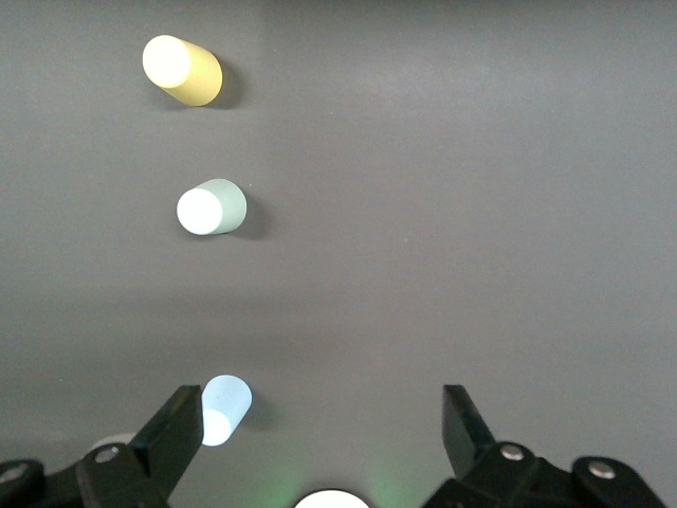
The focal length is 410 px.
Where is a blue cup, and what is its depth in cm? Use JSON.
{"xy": [224, 410], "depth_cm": 56.5}
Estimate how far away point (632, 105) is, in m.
0.54
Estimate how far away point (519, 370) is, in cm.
62.5
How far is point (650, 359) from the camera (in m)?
0.62
